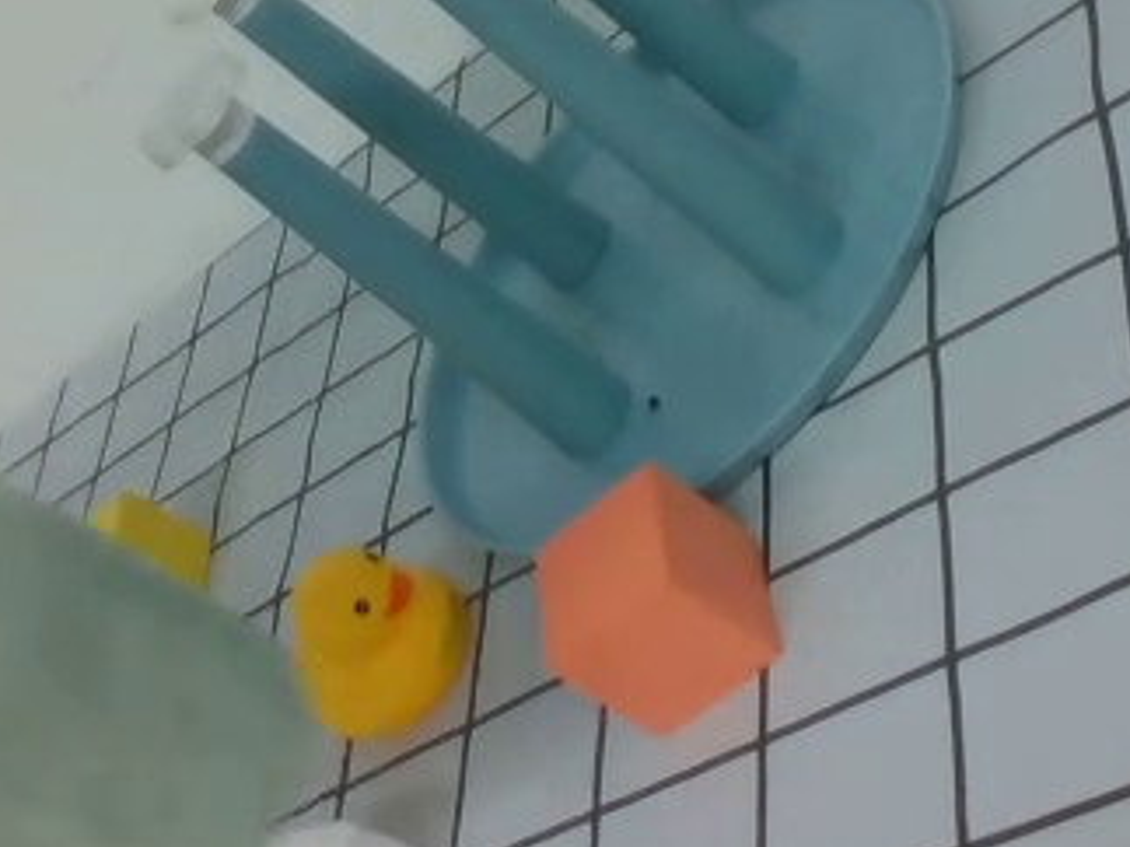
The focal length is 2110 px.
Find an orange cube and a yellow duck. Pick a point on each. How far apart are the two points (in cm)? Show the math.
Orange cube: pixel (652, 579), depth ≈ 40.6 cm
Yellow duck: pixel (379, 624), depth ≈ 49.0 cm
Difference in the image plane ≈ 6.3 cm
Depth difference = 49.0 - 40.6 = 8.4 cm
Total distance = √(difference in the image plane² + depth difference²) = √(6.3² + 8.4²) = 10.5 cm
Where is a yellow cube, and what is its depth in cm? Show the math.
Pixel: (176, 537)
Edges: (104, 508), (209, 564)
Size in pixels = √((209 - 104)² + (564 - 508)²) = 119 px
Physical size ≈ 3.5 cm
Distance = focal length · physical size / size in pixels = 2110 · 3.5 / 119 = 62.1 cm
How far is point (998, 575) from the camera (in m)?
0.392
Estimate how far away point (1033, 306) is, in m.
0.425
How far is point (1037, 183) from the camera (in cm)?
44.4
